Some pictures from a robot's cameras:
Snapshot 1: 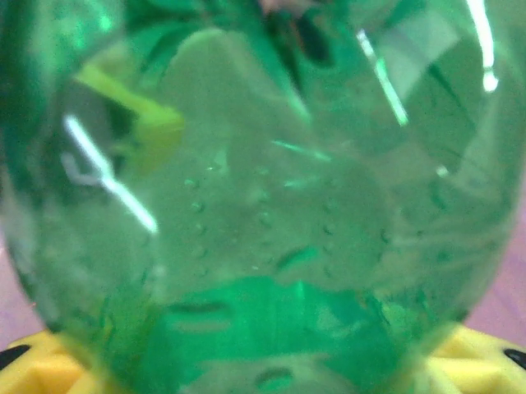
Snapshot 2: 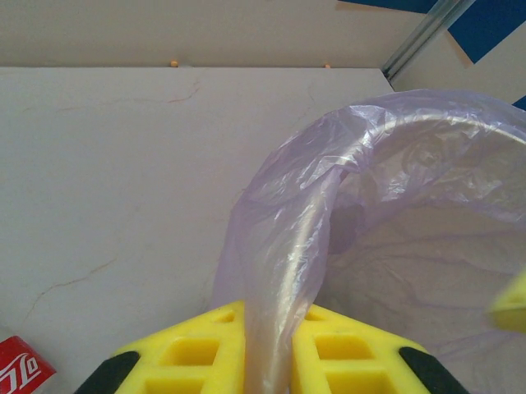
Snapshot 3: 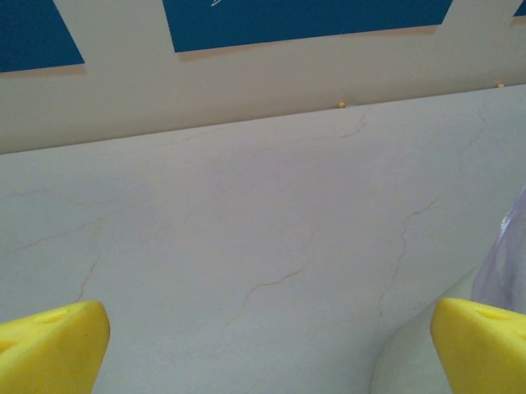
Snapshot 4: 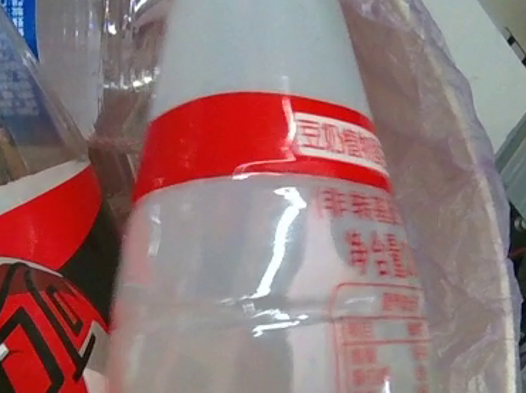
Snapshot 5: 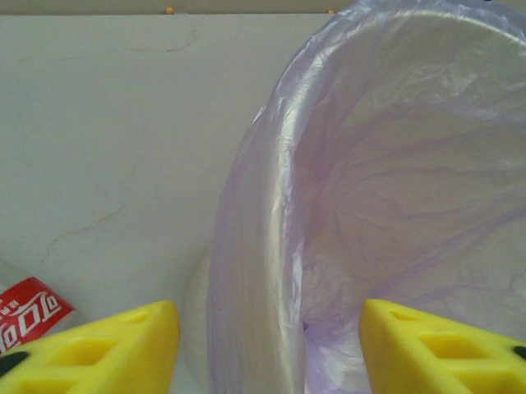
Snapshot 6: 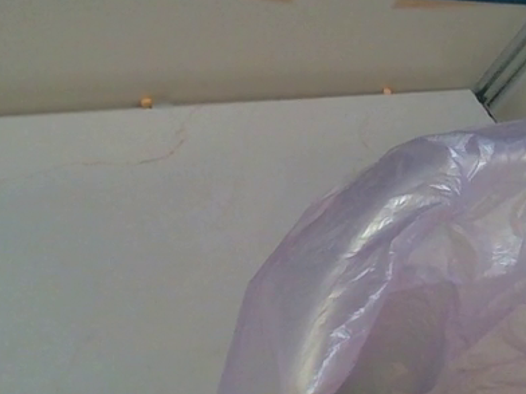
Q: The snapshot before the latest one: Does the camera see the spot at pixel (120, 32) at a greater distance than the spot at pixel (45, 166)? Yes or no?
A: yes
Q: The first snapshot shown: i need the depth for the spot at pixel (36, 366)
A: around 6.0 centimetres
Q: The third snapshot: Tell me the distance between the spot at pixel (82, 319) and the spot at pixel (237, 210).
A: around 38.3 centimetres
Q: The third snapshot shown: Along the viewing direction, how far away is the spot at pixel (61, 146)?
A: around 55.8 centimetres
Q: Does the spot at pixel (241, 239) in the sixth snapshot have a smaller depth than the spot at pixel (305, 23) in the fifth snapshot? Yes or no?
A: yes
